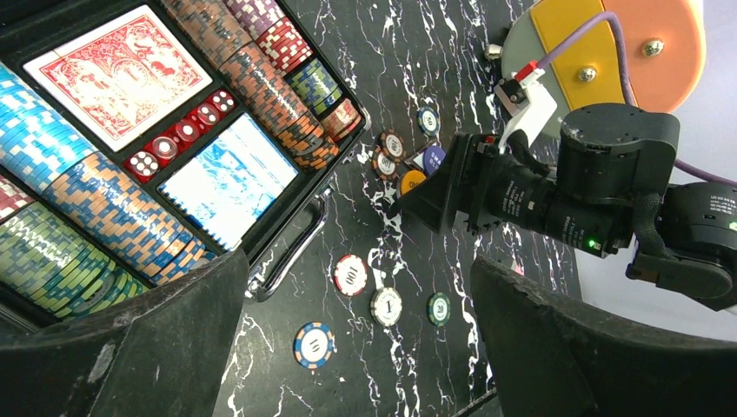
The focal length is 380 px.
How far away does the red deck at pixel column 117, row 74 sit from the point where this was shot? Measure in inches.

Estimated at 9.6 inches.

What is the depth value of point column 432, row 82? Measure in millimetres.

I'd say 509 millimetres.

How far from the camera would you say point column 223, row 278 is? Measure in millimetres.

It's about 124 millimetres away.

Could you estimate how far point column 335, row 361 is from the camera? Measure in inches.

I'd say 13.9 inches.

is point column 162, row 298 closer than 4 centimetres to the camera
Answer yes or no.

No.

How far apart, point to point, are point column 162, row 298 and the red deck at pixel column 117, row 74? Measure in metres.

roughly 0.218 metres

